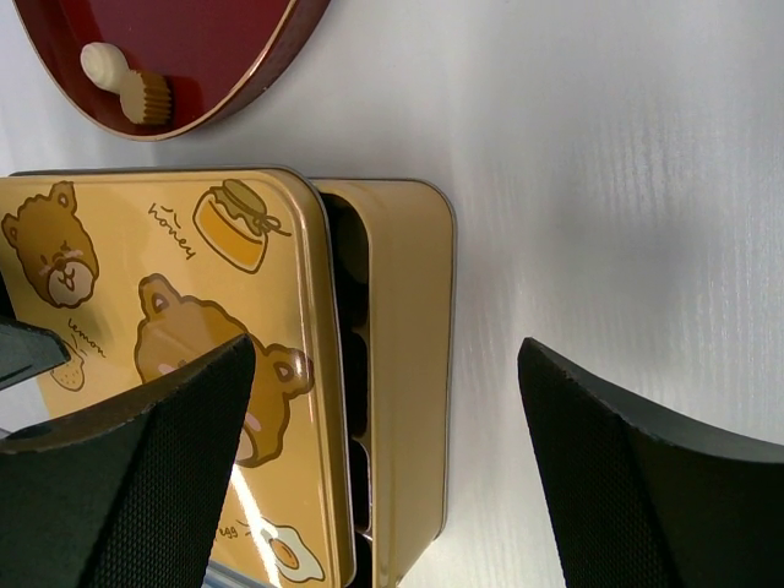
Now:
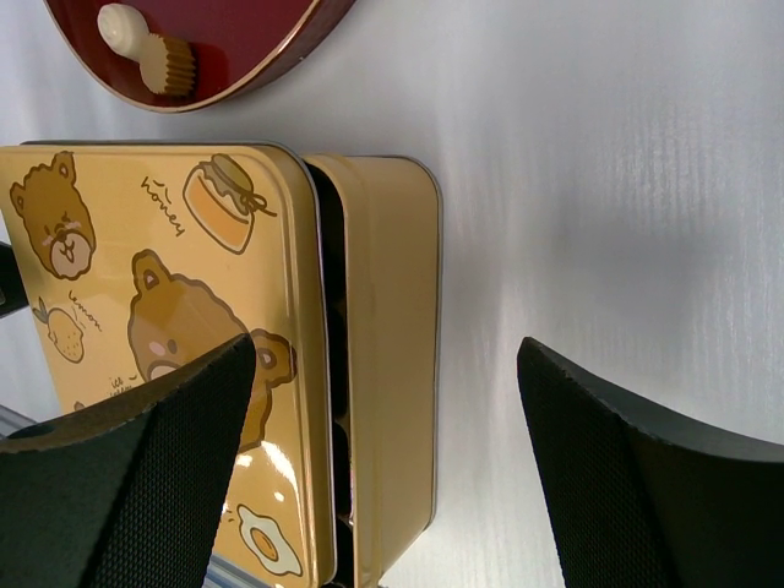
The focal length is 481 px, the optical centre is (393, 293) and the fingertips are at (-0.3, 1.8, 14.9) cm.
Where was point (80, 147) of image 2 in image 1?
[80, 177]
